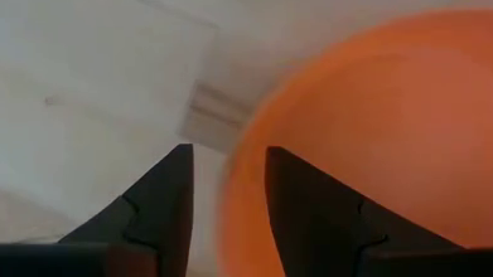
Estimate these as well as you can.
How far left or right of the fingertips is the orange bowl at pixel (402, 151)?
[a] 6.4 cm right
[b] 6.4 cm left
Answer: [a] 6.4 cm right
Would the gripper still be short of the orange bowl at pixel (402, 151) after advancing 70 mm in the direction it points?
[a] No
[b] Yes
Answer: [a] No
